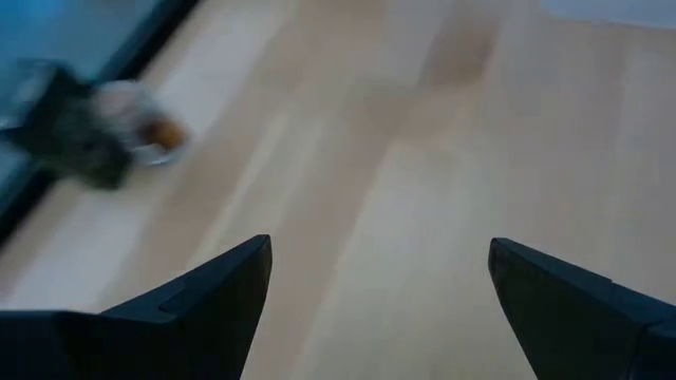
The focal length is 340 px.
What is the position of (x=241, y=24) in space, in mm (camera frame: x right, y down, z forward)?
(-95, -161, 324)

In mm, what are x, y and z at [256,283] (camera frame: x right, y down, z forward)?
(-23, 24, 91)

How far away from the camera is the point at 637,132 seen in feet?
0.738

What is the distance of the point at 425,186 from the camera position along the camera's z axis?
229mm

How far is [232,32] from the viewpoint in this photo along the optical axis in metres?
0.321

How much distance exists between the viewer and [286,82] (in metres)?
0.285

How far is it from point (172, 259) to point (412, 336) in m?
0.163

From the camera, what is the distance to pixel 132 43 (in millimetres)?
308

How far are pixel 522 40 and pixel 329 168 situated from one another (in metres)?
0.187

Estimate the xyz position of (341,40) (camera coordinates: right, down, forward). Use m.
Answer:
(0.000, -0.134, 0.297)

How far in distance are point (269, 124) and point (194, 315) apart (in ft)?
0.728

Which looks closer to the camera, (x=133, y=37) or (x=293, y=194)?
(x=293, y=194)

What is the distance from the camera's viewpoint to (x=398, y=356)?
0.188 metres

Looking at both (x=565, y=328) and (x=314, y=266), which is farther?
(x=314, y=266)

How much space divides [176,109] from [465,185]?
24.0 cm

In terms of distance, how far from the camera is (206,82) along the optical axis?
29.7 cm

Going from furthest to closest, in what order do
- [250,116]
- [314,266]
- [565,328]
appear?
[250,116] → [314,266] → [565,328]

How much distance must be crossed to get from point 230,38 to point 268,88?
78mm

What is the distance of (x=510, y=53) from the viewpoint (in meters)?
0.267

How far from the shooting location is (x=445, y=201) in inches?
8.78

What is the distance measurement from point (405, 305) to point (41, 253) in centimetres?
26.1

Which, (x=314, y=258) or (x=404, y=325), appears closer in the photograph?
(x=404, y=325)

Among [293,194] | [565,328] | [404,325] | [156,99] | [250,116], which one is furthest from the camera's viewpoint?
[156,99]
